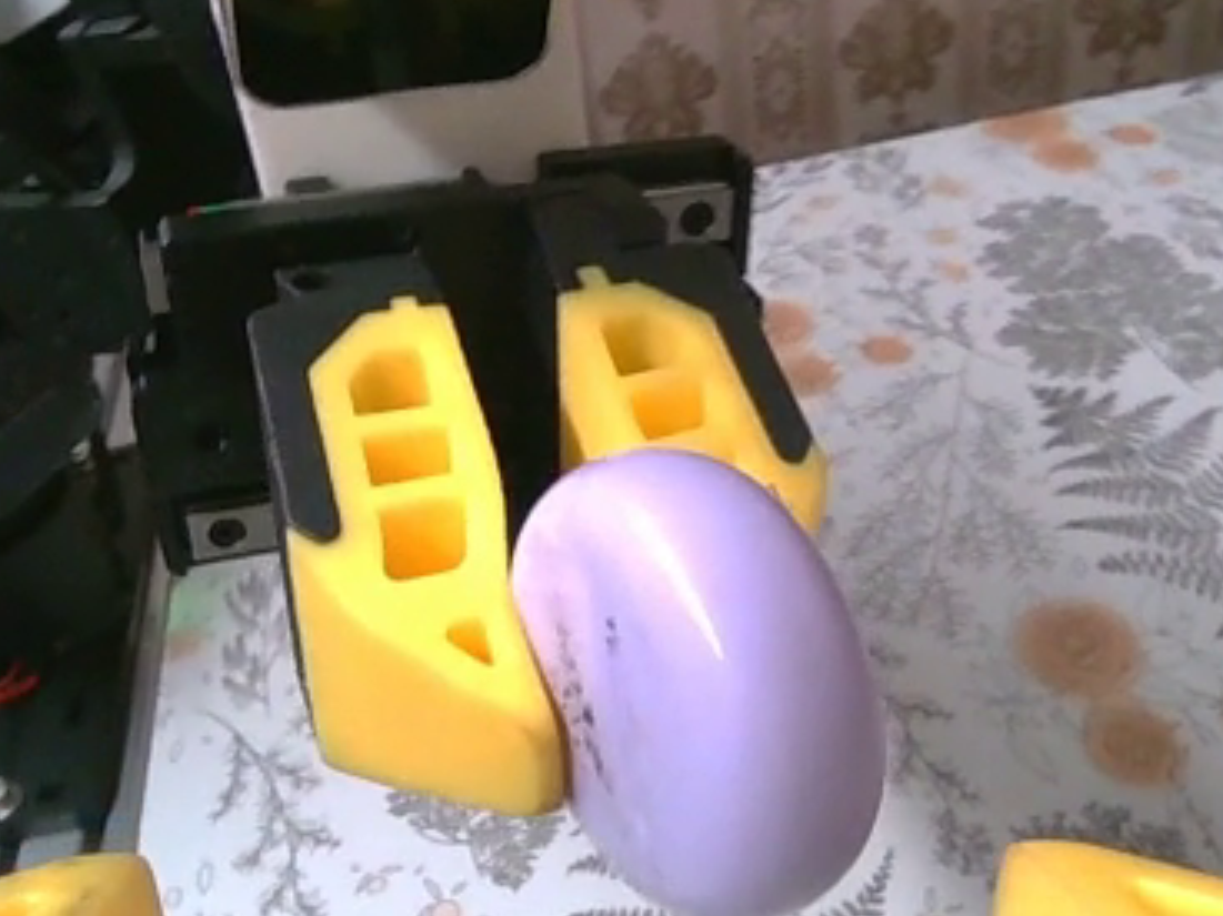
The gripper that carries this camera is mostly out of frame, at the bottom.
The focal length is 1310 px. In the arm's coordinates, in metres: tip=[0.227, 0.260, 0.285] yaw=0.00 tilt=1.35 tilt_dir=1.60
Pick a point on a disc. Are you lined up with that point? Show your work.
Disc: pixel (701, 681)
Spot straight below the gripper: below the picture
Gap right in the picture ≈ 0.010 m
Gap up in the picture ≈ 0.025 m
Picture right, in the arm's axes = (cos(yaw), sin(yaw)) = (cos(0.00), sin(0.00)) = (1.000, 0.000)
Picture up, in the arm's axes = (-sin(yaw), cos(yaw)) = (0.000, 1.000)
Move = gap right × picture right + gap up × picture up = 0.010 × (1.000, 0.000) + 0.025 × (0.000, 1.000) = (0.010, 0.025) m
Target = tip + move = (0.227, 0.260) + (0.010, 0.025) = (0.237, 0.285) m
Distance to move = √(0.010² + 0.025²) = 0.027 m
Lined up (within 0.02 m)? 0.027 ≥ 0.02, so no
